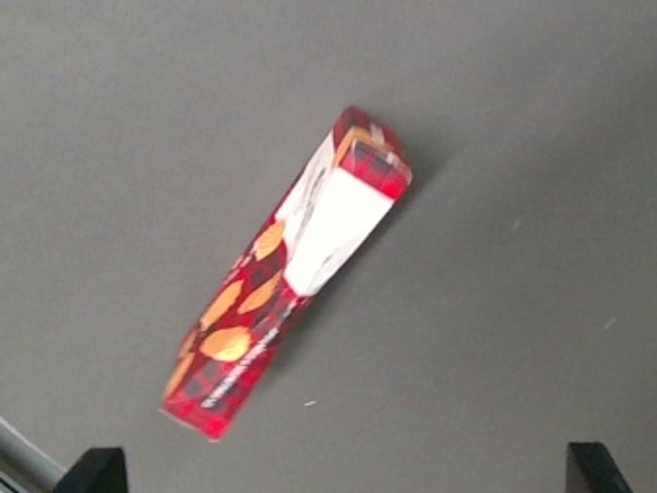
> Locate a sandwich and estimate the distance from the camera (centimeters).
I don't see a sandwich.
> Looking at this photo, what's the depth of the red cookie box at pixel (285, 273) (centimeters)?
The red cookie box at pixel (285, 273) sits about 45.5 centimetres away.
